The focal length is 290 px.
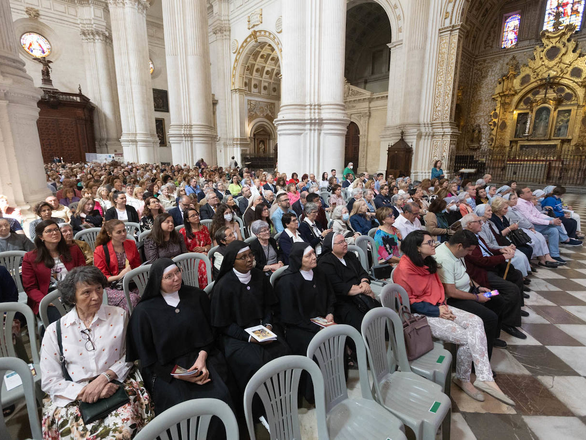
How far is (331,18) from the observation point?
30.3 ft

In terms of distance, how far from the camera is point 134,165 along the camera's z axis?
14.3 metres

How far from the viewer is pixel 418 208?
4.71 m

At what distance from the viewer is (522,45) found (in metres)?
15.5

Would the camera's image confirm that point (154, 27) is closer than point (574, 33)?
No

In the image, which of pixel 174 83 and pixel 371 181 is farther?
pixel 174 83

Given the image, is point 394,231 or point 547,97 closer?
point 394,231

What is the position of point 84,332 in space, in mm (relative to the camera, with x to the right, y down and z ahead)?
(-1307, 703, 1795)

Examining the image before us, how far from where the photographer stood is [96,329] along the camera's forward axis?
183 cm

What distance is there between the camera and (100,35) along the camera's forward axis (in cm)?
1916

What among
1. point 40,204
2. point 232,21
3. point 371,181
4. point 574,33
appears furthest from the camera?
point 232,21

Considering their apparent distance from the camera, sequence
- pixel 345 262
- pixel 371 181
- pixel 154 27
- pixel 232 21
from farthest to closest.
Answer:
1. pixel 154 27
2. pixel 232 21
3. pixel 371 181
4. pixel 345 262

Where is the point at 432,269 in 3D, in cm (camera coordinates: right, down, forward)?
(128, 46, 267)

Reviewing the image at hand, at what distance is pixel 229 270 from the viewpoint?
243 cm

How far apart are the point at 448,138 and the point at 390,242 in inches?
433

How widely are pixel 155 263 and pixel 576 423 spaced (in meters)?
3.33

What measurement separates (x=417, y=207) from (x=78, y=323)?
4487 mm

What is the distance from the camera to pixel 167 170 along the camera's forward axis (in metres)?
12.2

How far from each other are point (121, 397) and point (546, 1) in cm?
2255

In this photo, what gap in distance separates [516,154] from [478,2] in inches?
304

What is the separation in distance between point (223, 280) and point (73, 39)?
25229mm

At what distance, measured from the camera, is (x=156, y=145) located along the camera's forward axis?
17651 millimetres

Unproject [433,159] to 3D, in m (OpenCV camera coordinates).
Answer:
(6.35, -2.72, 13.17)
